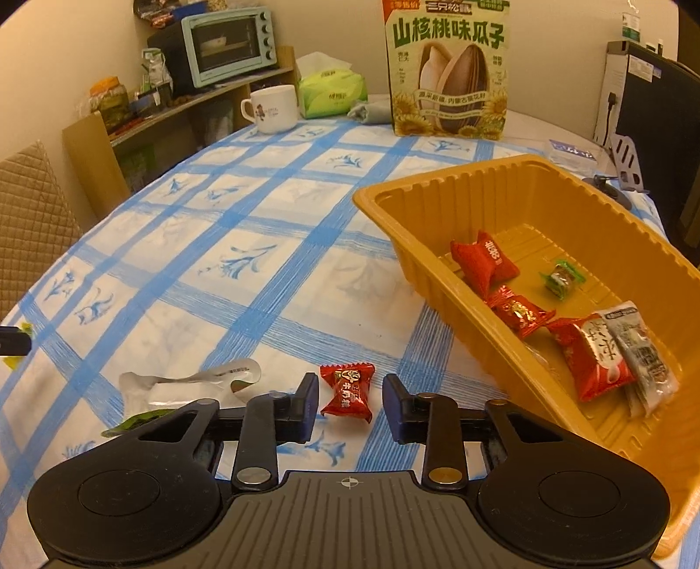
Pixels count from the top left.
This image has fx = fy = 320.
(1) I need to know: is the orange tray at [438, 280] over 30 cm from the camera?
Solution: No.
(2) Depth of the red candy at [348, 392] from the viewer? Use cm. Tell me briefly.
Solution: It's roughly 17.2 cm from the lens.
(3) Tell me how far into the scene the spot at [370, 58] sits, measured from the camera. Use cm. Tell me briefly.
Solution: Looks like 102.1 cm.
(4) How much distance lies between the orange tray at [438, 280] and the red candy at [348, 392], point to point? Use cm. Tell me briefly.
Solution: About 7.5 cm.
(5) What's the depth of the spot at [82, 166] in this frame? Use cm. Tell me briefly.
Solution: 75.8 cm from the camera.
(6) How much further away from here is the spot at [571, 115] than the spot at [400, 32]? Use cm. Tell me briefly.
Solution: Roughly 44.9 cm.
